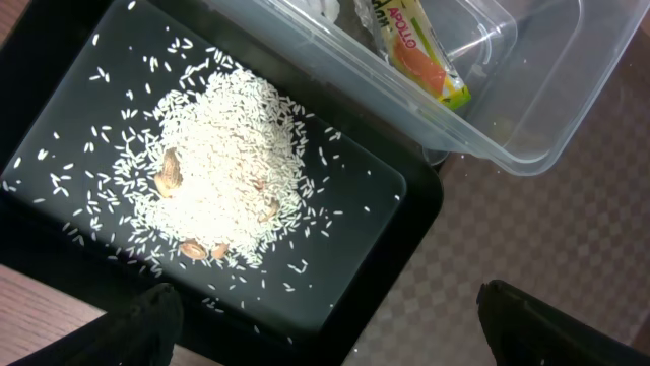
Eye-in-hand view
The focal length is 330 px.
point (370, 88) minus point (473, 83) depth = -8.1 cm
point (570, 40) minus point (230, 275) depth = -4.7 cm
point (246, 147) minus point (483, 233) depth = -4.6 cm
